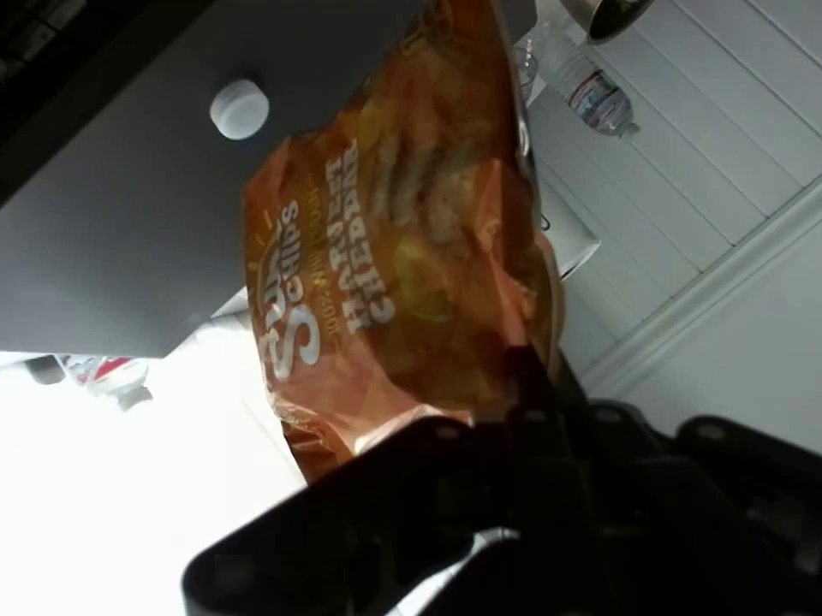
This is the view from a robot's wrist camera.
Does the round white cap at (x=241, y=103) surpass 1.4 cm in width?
yes
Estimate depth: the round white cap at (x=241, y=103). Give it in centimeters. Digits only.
28.0
